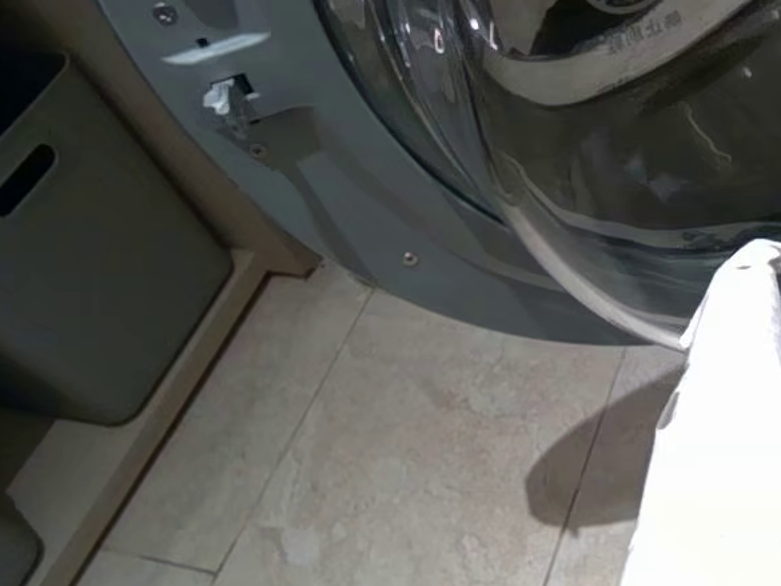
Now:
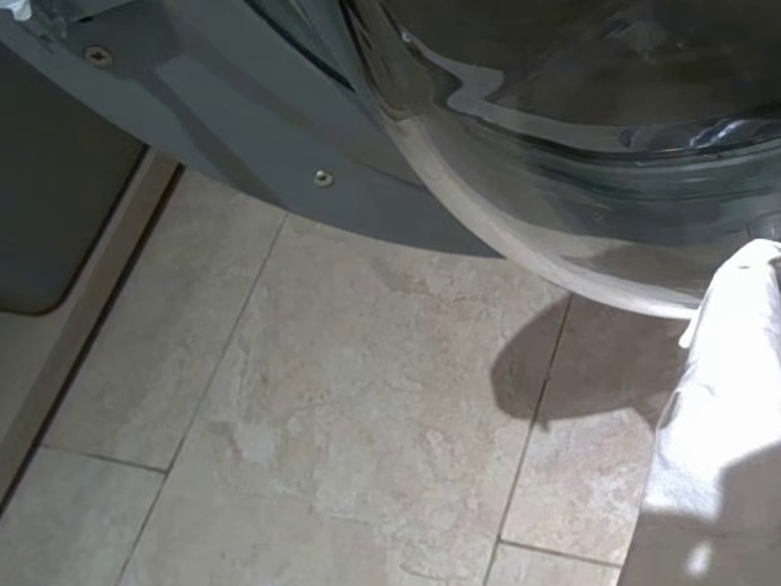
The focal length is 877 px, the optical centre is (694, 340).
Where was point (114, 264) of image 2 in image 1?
[187, 382]
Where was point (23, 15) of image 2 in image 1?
[223, 110]
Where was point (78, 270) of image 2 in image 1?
[155, 385]
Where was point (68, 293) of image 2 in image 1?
[144, 406]
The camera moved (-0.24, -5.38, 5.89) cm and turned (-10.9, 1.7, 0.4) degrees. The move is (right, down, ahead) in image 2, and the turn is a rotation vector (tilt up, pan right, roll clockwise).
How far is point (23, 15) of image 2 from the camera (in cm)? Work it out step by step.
Match in image 1: (223, 110)
Lens distortion: small
Corrected for the turn = (223, 110) rotated by (10.9, -1.7, -0.4) degrees = (150, -82)
Shift in x = 150 - 23 = 127 px
Pixels from centre = 150 - 694 = -544 px
Depth = (focal length * move right - pixels from centre * move ahead) / shift = (877 * (-0.24) - (-544) * 5.89) / 127 = (-210.48 - (-3204.16)) / 127 = 2993.68 / 127 = 23.6 cm
